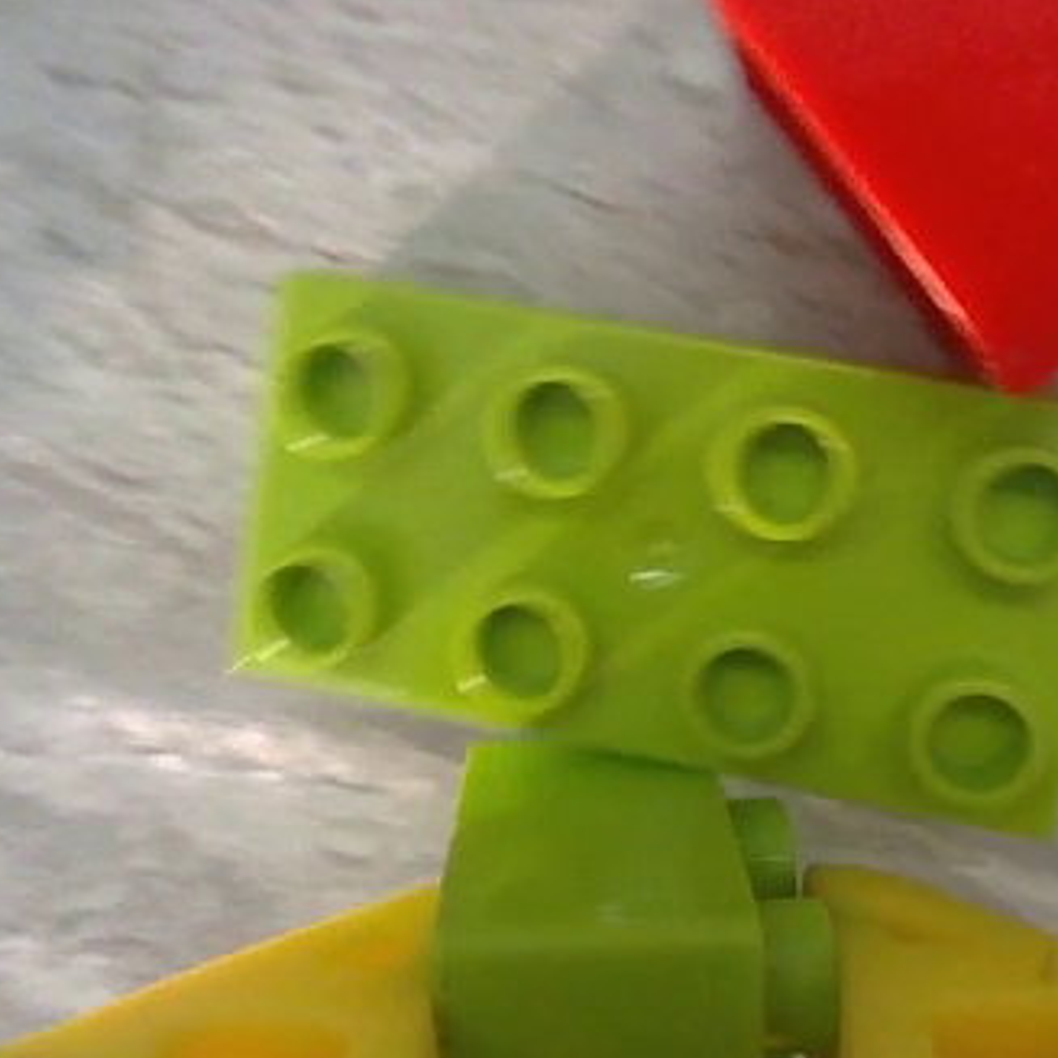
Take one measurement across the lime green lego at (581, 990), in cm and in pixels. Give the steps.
Actual size ≈ 2.4 cm
Edge pixels: (435, 990), (836, 990)
Size in the image = 836 - 435 = 401 px
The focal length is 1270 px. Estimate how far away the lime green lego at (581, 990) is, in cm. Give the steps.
Depth = focal length * actual size / size in the image = 1270 * 2.4 / 401 = 7.6 cm
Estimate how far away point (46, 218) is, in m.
0.116
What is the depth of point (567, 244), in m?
0.109
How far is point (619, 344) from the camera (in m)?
0.090
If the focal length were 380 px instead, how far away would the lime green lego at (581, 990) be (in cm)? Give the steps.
Depth = focal length * actual size / size in the image = 380 * 2.4 / 401 = 2.3 cm
